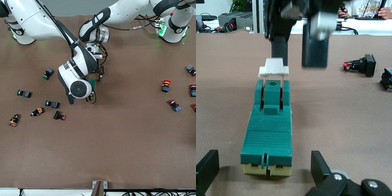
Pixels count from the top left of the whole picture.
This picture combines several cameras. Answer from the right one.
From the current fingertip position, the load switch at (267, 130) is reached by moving 0.00 m right, 0.03 m up and 0.01 m back.
